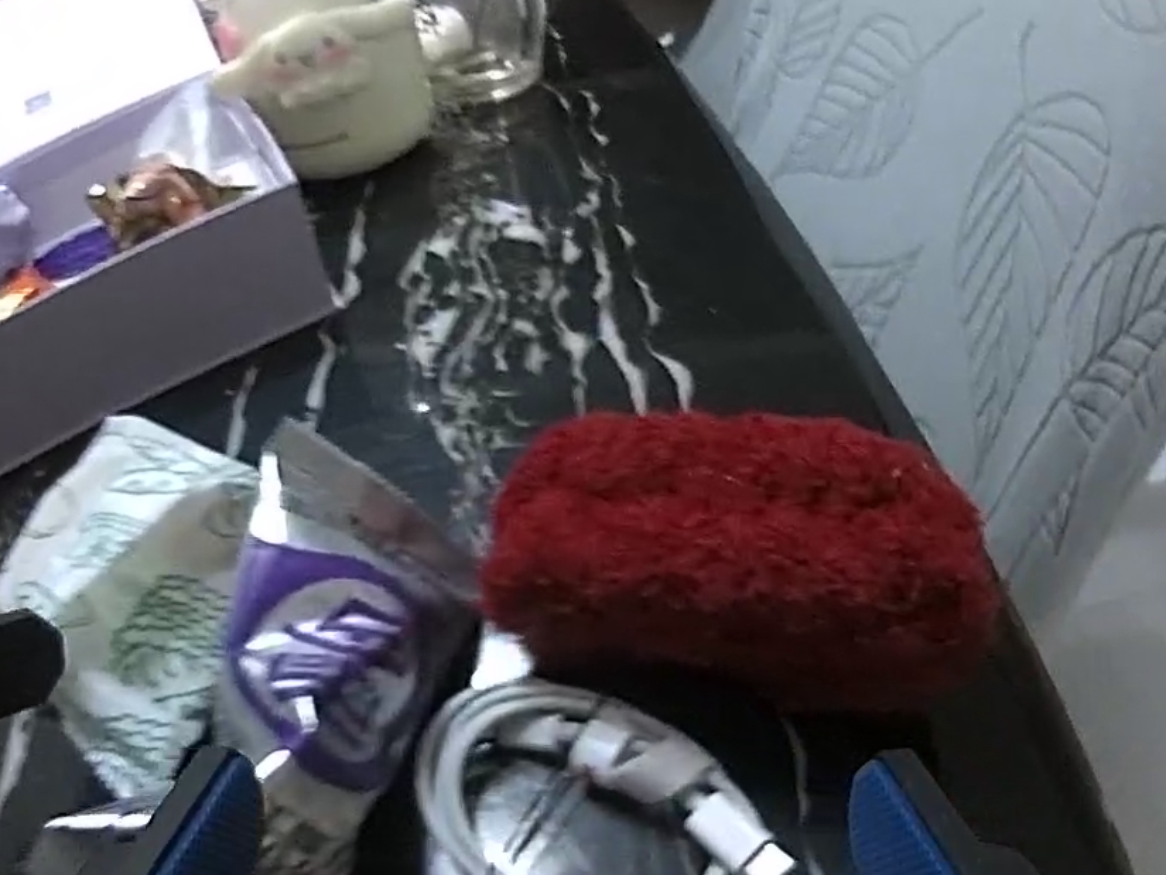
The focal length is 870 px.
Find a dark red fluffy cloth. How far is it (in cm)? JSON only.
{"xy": [814, 561], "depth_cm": 14.7}
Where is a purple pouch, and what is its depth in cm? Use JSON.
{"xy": [351, 612], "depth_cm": 17.5}
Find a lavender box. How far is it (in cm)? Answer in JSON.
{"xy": [45, 38], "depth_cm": 43.4}
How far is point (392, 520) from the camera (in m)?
0.200
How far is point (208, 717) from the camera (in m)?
0.190
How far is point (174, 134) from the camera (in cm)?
38.7
